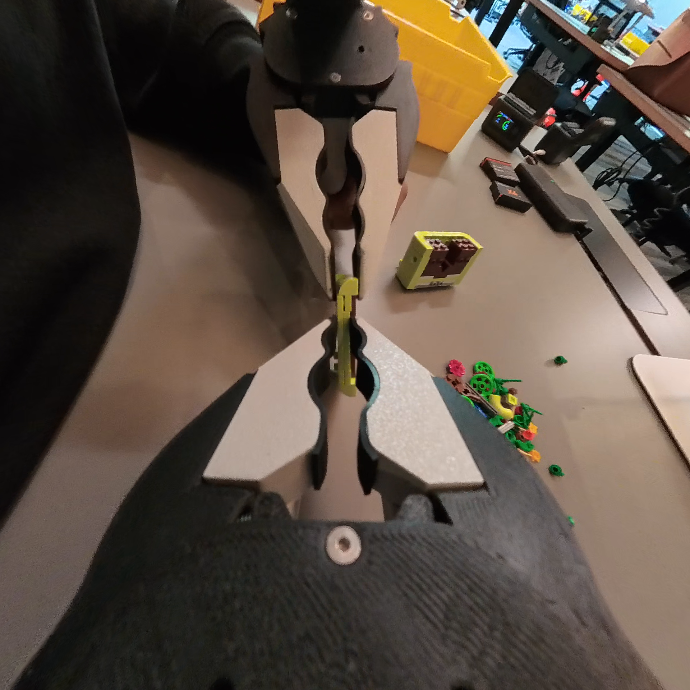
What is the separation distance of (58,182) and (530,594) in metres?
0.23

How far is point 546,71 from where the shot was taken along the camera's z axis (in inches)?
97.04

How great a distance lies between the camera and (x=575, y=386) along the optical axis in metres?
0.28

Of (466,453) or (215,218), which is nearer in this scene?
(466,453)

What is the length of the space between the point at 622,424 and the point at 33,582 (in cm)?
41.4

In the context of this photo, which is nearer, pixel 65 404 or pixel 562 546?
pixel 562 546

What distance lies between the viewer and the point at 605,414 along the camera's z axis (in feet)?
0.89

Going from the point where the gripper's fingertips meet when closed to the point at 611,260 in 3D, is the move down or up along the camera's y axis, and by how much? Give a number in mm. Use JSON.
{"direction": "up", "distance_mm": 115}

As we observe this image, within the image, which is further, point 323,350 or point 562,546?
point 323,350

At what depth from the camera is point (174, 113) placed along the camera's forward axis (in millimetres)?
225

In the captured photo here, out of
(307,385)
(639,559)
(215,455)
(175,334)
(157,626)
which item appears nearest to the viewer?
(157,626)

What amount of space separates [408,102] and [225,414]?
0.18 metres

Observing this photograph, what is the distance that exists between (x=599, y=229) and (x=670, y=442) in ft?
1.23

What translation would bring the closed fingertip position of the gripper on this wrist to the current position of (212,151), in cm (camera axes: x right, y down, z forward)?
(-12.0, -16.0, 10.9)

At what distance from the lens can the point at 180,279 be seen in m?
0.19

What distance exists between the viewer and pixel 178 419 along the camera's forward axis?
6.09 inches

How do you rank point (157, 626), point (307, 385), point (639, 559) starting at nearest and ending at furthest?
point (157, 626) → point (307, 385) → point (639, 559)

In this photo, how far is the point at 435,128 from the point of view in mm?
398

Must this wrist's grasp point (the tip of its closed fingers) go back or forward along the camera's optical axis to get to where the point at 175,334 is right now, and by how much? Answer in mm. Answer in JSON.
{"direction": "forward", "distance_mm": 23}

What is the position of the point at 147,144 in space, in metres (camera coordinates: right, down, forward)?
(-0.165, -0.167, 0.242)

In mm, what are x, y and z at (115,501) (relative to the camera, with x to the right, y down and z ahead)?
(-104, 71, 131)

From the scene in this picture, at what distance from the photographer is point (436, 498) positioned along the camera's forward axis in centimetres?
6.2

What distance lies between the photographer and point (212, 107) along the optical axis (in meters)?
0.22

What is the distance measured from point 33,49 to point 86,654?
0.21m

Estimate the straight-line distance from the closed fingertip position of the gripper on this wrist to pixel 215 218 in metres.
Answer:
0.15

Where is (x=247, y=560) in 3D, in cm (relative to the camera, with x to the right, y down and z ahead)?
(-1.6, 3.6, 4.8)

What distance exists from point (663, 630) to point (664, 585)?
29mm
